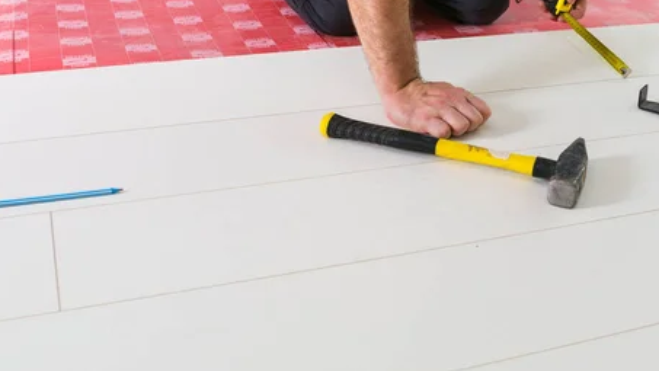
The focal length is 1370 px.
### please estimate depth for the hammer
4.7 ft

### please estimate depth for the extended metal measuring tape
5.7 ft

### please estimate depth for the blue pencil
4.4 ft

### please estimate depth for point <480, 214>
4.4 ft

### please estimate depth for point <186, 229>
4.3 ft

